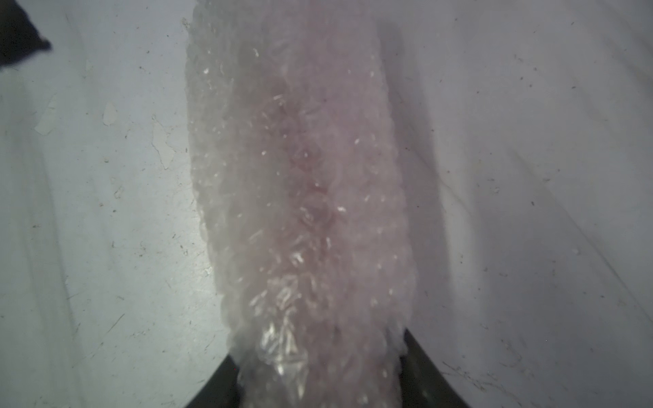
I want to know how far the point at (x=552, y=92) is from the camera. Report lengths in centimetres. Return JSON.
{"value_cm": 15}
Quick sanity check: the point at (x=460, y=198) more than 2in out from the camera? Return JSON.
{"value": true}
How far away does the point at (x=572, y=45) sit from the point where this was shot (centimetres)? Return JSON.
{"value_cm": 16}
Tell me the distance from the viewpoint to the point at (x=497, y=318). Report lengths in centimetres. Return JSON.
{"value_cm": 13}
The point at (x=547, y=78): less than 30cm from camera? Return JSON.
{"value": true}
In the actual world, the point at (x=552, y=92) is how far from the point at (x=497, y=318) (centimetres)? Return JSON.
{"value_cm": 14}
